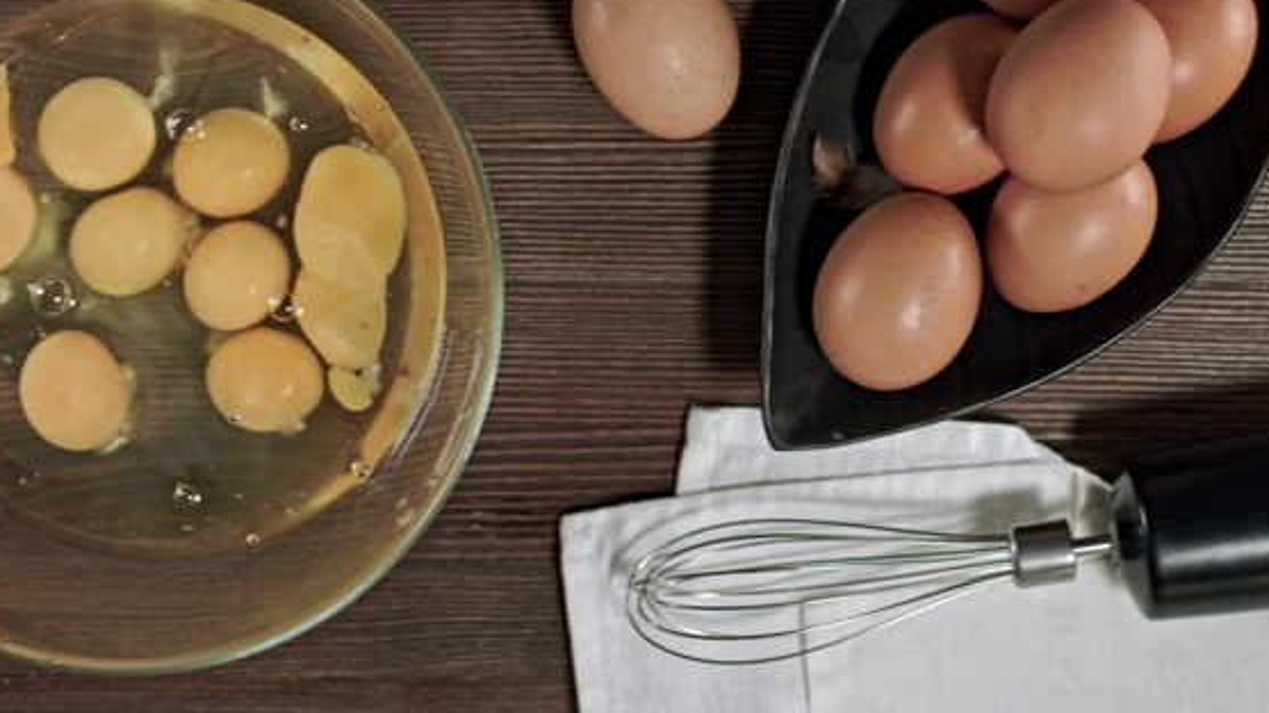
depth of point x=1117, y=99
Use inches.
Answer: 23.7 in or so.
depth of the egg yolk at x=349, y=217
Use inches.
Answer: 26.4 in or so.
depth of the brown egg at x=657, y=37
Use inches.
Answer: 25.9 in or so.
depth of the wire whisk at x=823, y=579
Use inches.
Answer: 28.0 in or so.
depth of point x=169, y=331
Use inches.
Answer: 26.7 in or so.
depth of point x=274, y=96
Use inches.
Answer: 26.7 in or so.
